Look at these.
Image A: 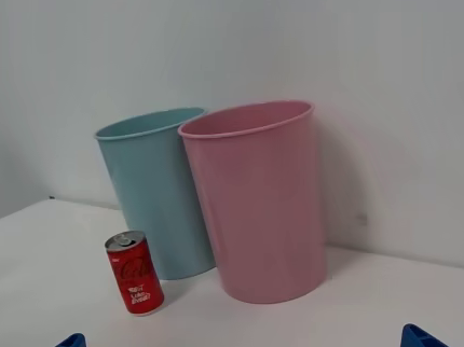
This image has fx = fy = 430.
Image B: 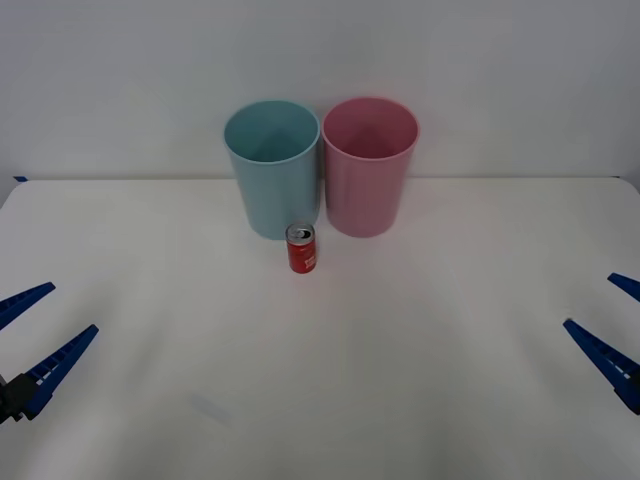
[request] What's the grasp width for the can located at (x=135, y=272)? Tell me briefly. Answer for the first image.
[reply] 5.0 cm or so.
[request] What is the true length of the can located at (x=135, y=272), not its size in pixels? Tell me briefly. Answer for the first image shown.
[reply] Looks like 10.9 cm.
